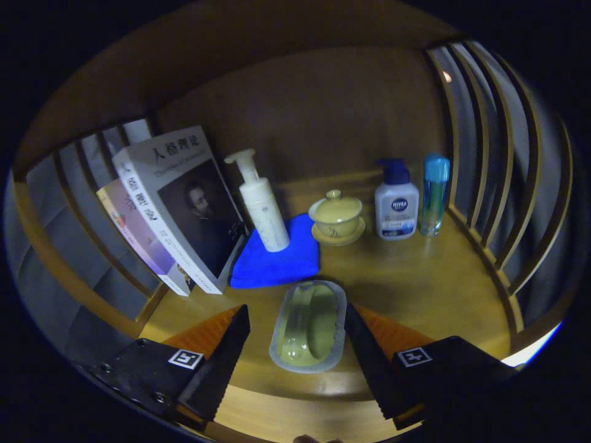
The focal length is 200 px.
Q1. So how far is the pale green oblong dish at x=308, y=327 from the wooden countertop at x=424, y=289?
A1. About 0.147 m.

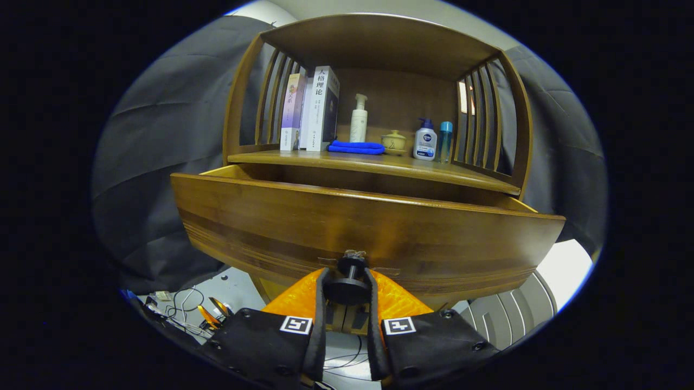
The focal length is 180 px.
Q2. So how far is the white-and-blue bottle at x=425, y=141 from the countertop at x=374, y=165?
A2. About 0.286 m.

